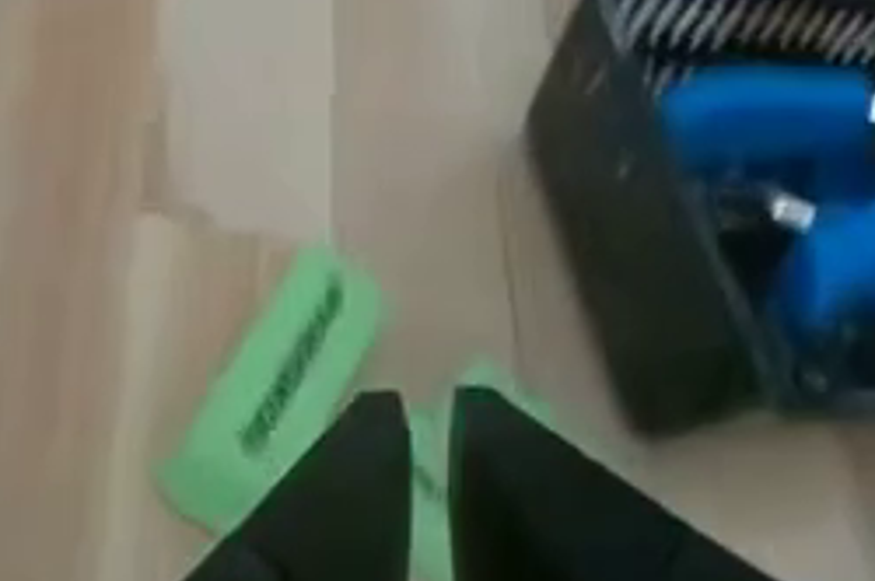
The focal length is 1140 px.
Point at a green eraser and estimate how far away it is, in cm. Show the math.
Location: (274, 397)
Edges: (195, 518), (358, 274)
Apparent size = sqrt((358 - 195)**2 + (518 - 274)**2) = 293 px
Physical size ~ 5.9 cm
Depth = focal length * physical size / apparent size = 1140 * 5.9 / 293 = 23.0 cm
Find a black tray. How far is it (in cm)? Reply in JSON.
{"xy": [670, 15], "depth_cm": 27.0}
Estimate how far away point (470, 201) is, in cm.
27.1
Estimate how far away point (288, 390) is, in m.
0.214
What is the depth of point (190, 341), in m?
0.223
